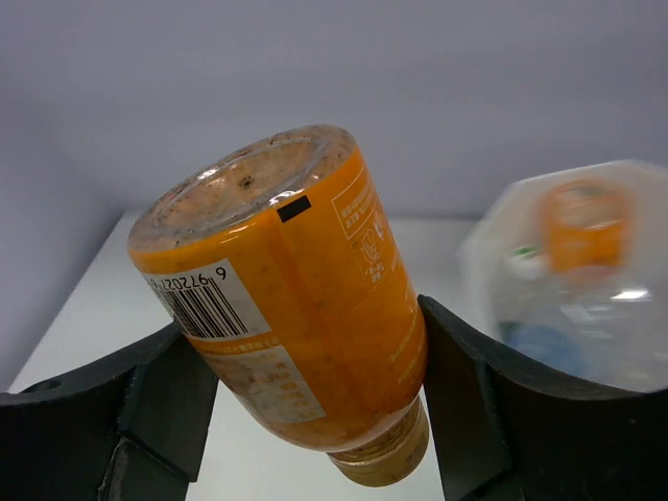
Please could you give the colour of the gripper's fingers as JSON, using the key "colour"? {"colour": "black"}
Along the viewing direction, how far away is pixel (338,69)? 537mm
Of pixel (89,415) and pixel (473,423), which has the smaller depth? pixel (89,415)
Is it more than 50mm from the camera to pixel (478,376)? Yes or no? yes
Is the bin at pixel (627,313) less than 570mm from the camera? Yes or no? yes
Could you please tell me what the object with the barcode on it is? A bottle
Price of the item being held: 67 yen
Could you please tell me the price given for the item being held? The price given is 67 yen.
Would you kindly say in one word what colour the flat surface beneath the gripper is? White
